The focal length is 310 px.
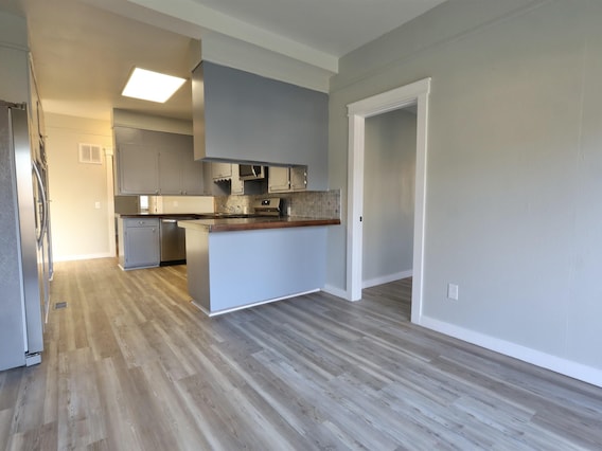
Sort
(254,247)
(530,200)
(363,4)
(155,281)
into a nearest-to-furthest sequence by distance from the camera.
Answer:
(530,200)
(363,4)
(254,247)
(155,281)

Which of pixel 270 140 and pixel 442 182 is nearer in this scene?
pixel 442 182

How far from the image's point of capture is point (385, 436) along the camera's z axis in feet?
4.81

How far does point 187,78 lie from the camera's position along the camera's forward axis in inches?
154

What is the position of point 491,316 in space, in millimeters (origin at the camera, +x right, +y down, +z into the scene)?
(1436, 682, 2286)

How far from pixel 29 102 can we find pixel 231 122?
1.62 m

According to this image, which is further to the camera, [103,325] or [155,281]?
[155,281]

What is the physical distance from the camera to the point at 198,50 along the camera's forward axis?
2811mm

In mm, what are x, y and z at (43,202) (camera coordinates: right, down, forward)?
(-1876, -167, 2364)

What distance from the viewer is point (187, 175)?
6047mm

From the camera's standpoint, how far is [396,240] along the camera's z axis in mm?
4325

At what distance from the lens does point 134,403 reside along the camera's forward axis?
5.74 ft

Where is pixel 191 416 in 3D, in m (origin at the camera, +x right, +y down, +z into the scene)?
(-0.57, 0.99, 1.64)

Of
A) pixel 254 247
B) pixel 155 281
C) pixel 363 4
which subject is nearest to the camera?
pixel 363 4

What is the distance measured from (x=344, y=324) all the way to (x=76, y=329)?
2341mm

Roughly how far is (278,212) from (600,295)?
11.8 ft

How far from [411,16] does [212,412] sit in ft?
10.8

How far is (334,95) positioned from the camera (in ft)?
11.8

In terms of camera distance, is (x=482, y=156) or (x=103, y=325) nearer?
(x=482, y=156)

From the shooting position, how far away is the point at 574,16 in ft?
5.96

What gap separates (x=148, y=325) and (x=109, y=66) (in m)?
2.89

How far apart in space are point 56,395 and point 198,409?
0.86 m

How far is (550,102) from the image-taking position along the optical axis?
193cm
